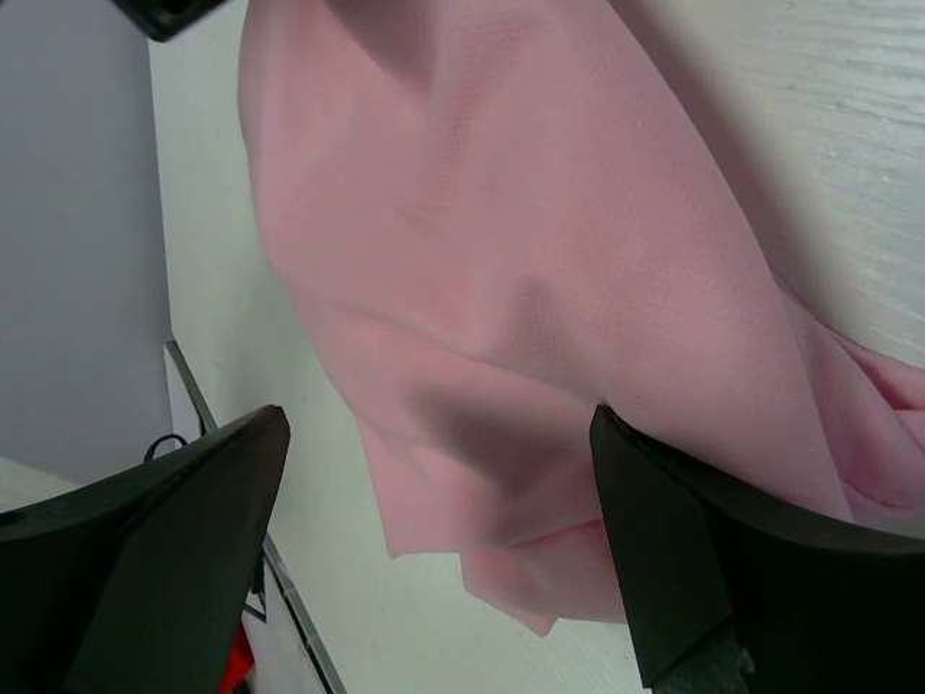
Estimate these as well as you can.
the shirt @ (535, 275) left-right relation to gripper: right
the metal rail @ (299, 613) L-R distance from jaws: left: 13.5 cm
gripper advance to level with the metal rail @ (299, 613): 5.2 cm
